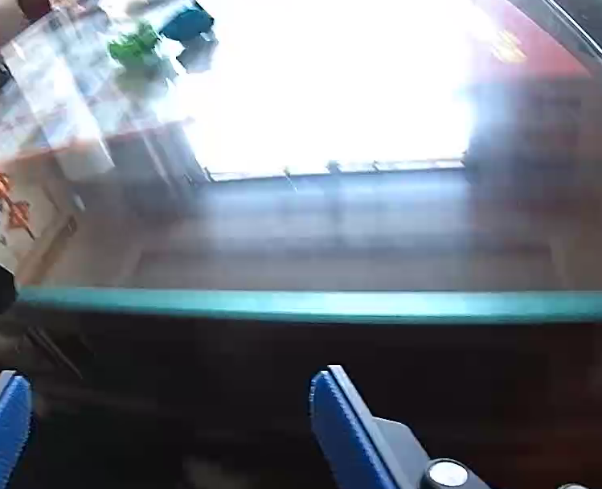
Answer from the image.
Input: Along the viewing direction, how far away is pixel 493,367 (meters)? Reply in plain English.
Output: Measured from the camera, pixel 493,367 is 0.201 m away.
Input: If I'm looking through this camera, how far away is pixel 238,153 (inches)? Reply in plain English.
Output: The camera is separated from pixel 238,153 by 11.5 in.
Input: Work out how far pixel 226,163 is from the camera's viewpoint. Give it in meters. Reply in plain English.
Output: The camera is separated from pixel 226,163 by 0.285 m.
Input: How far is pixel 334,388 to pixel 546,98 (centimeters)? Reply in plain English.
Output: The 3D distance between pixel 334,388 and pixel 546,98 comes to 26.0 cm.
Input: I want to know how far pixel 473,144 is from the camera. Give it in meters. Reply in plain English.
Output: The camera is separated from pixel 473,144 by 0.257 m.
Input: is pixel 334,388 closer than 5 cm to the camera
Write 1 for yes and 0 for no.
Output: 0
